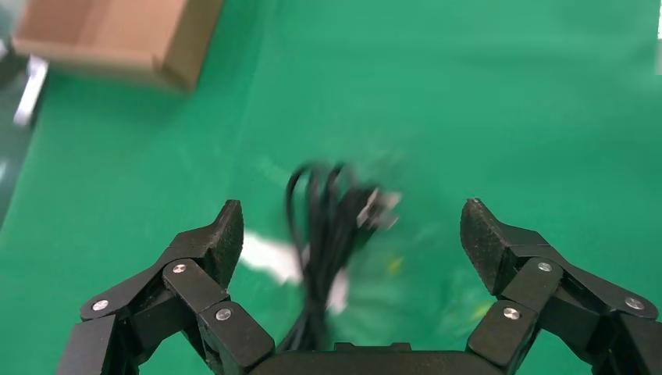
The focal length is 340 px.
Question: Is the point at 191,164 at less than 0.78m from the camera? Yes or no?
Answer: yes

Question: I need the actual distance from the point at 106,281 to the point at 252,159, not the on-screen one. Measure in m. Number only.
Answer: 0.193

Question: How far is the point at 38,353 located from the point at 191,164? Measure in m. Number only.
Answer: 0.246

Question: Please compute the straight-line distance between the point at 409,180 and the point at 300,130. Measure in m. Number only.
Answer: 0.115

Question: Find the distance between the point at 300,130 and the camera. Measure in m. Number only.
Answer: 0.329

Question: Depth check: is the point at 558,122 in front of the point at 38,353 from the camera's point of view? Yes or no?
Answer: yes

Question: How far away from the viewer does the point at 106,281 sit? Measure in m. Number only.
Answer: 0.339

